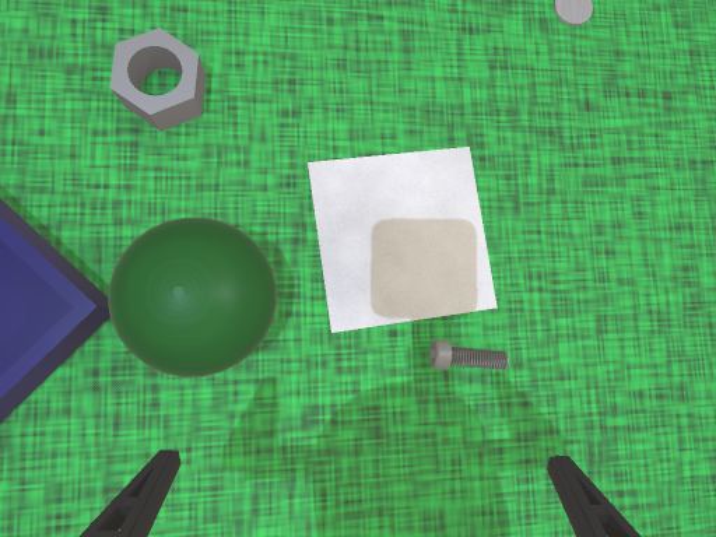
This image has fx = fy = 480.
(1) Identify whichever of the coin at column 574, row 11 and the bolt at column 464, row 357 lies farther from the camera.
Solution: My answer is the coin.
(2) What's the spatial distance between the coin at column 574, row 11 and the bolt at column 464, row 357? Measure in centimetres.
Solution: I get 18 cm.
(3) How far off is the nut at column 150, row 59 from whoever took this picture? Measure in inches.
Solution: Looks like 8 in.
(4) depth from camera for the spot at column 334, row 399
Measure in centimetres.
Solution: I'd estimate 20 cm.
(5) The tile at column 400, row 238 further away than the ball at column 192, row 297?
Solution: Yes.
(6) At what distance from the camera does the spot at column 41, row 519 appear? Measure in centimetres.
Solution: Depth: 18 cm.
